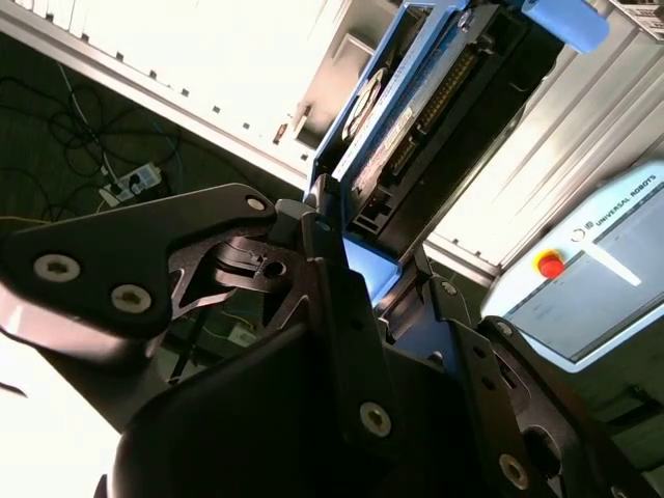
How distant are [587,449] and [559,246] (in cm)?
50.3

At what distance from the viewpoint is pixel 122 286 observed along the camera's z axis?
69 millimetres

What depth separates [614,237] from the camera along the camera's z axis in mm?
522

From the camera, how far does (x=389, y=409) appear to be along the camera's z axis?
0.230 feet

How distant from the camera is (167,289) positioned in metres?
0.073

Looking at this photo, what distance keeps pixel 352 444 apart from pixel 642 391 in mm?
2383

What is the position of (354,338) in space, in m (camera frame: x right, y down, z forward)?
(0.005, 0.018, 0.081)

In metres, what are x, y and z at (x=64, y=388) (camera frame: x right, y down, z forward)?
(-0.041, 0.022, 0.063)

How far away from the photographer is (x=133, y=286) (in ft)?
0.230

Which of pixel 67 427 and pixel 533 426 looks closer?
pixel 67 427

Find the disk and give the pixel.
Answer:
[408, 112]

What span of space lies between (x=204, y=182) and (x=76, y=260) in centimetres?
144.3

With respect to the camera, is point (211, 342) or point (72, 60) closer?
point (72, 60)

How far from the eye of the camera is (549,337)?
2.009 ft

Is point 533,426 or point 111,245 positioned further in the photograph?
point 533,426

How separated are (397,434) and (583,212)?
535 millimetres

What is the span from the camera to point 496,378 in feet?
0.305

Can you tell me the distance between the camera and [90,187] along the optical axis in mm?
1454
